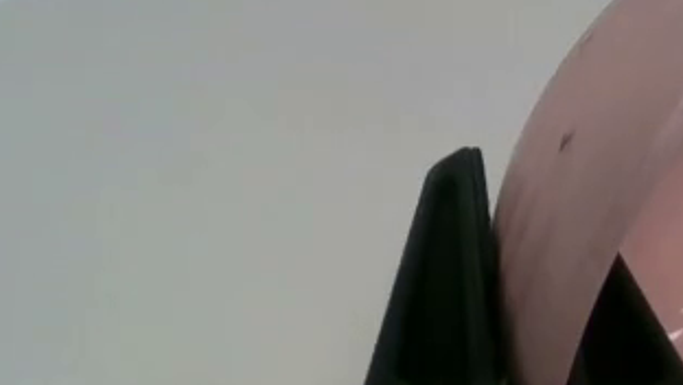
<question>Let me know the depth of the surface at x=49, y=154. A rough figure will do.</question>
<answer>0.38 meters.</answer>
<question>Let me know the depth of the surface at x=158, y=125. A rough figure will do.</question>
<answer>0.39 meters.</answer>
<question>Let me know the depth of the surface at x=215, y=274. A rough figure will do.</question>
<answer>0.33 meters.</answer>
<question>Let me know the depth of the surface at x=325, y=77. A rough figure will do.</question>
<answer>0.41 meters.</answer>
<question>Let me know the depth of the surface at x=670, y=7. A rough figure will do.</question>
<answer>0.08 meters.</answer>
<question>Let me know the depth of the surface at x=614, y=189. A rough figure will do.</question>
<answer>0.07 meters.</answer>
